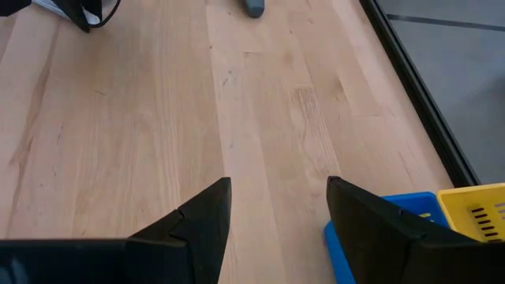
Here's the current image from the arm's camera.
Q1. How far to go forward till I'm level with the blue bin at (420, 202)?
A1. Roughly 12 cm

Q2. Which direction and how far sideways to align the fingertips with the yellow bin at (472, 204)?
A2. Right by 25 cm

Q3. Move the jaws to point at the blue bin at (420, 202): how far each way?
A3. Right by 15 cm, then down by 9 cm

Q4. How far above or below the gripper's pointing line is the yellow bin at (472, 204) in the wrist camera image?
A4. Down by 12 cm

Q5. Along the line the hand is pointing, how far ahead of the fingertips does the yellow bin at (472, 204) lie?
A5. Roughly 16 cm

